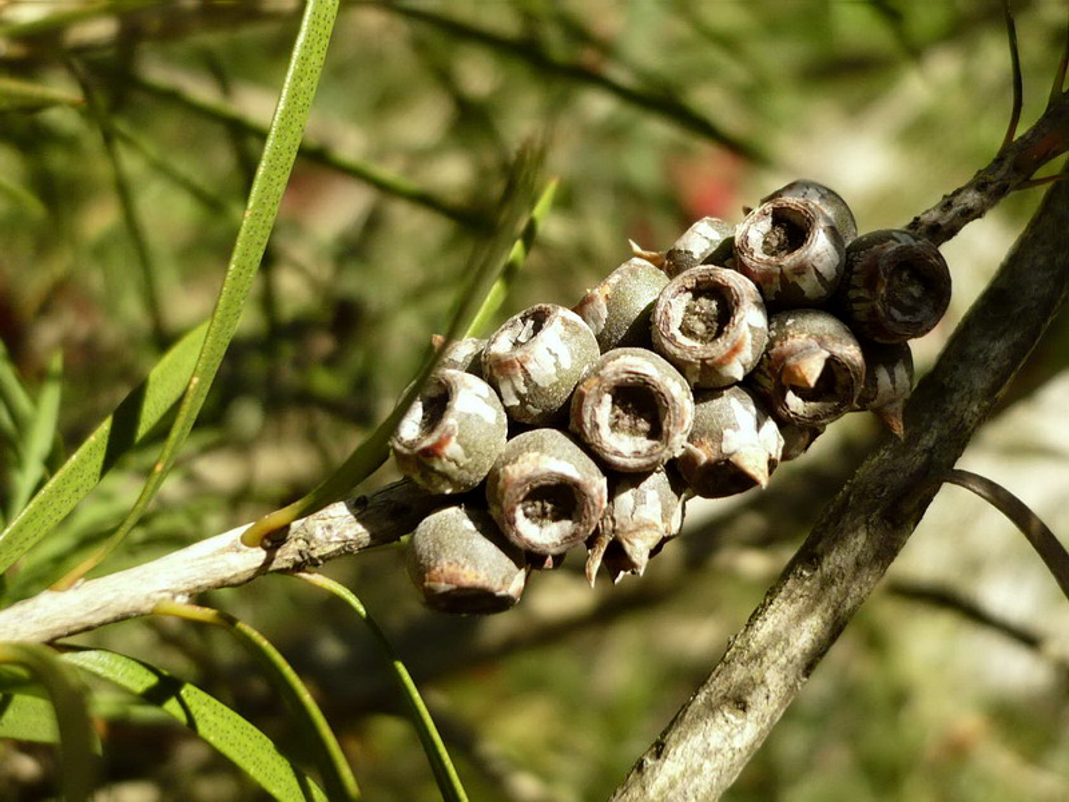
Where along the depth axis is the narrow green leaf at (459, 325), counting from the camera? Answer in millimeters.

71 mm

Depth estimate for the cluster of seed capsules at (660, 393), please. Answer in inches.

3.1 in

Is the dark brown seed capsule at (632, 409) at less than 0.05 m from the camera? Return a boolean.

false

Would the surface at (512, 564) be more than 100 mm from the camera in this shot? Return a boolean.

false

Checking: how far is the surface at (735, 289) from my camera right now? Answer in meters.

0.080 m

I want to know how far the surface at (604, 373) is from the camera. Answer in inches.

3.1 in

